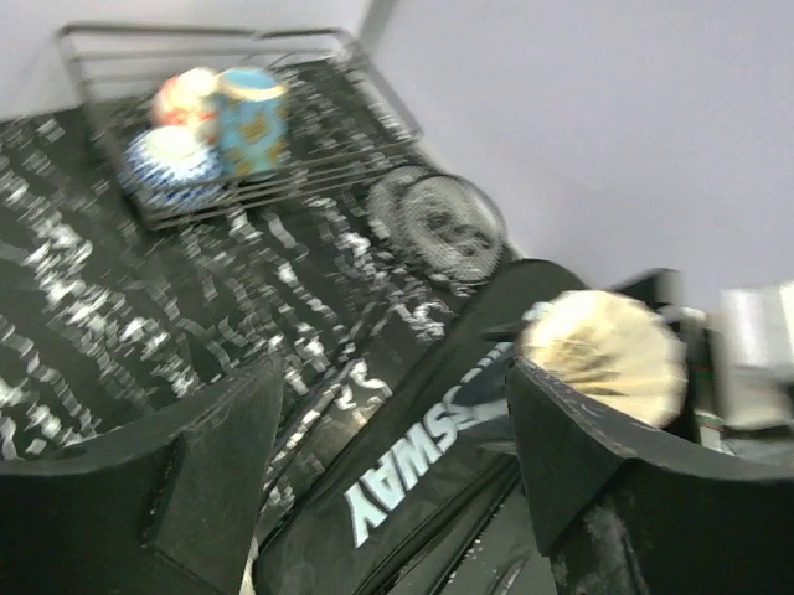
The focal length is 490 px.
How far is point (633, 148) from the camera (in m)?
0.721
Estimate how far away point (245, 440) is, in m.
0.115
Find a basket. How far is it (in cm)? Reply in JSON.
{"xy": [349, 123], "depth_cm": 83.4}
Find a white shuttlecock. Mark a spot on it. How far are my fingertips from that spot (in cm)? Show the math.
Where the fingertips would meet: at (392, 364), depth ~ 14.9 cm
White shuttlecock: at (602, 341), depth ~ 21.3 cm
Forward = object depth - fingertip depth = 21.3 - 14.9 = 6.4 cm
Right of the fingertips ~ 9.2 cm
Down from the fingertips ~ -0.2 cm
Straight-line distance = sqrt(forward**2 + right**2 + down**2) = sqrt(6.4**2 + 9.2**2 + (-0.2)**2) = 11.2 cm
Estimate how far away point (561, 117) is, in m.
0.766
